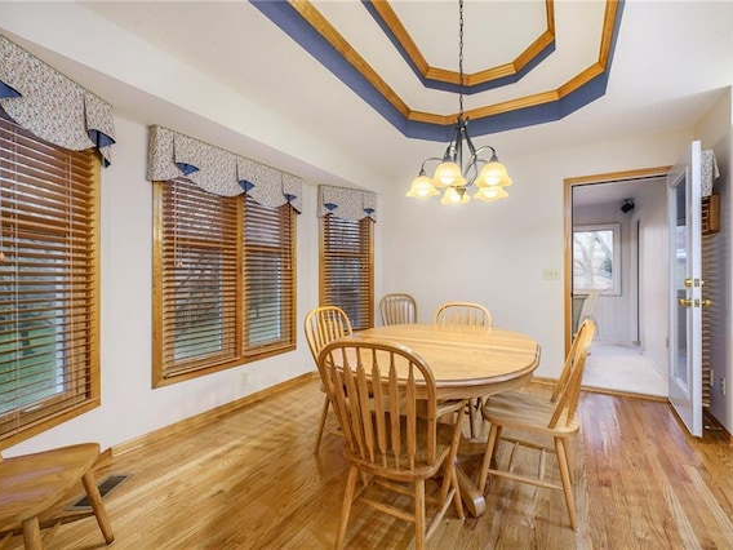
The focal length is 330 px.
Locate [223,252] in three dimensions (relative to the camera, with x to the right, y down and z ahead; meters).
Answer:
(-1.19, -0.19, 2.89)

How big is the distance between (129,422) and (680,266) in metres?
4.05

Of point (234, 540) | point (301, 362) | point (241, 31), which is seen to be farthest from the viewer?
point (301, 362)

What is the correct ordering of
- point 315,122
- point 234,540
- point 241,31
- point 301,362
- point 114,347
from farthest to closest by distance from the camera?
point 301,362
point 315,122
point 114,347
point 241,31
point 234,540

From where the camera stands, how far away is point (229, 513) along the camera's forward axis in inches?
64.1

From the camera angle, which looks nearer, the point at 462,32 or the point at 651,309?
the point at 462,32

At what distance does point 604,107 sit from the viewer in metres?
2.41

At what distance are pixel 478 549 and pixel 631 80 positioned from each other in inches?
109

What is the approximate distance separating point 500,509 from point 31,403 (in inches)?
94.8

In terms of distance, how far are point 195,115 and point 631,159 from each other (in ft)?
11.8

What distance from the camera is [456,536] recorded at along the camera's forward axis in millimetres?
1410

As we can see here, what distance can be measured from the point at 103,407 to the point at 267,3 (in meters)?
2.45

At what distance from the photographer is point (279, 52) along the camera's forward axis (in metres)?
1.92

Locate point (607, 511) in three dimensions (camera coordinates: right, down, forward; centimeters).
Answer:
(114, 112, 151)

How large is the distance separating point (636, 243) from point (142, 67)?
6404mm

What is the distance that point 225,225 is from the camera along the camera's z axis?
9.50ft

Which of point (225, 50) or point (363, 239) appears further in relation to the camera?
point (363, 239)

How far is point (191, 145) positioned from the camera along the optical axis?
251 centimetres

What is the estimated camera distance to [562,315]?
10.6 ft

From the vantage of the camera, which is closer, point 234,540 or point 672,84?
point 234,540

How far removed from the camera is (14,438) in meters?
1.68

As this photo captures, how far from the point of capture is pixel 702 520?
1423 millimetres

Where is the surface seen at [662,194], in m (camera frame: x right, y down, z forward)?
(3.51, -0.95, 3.75)
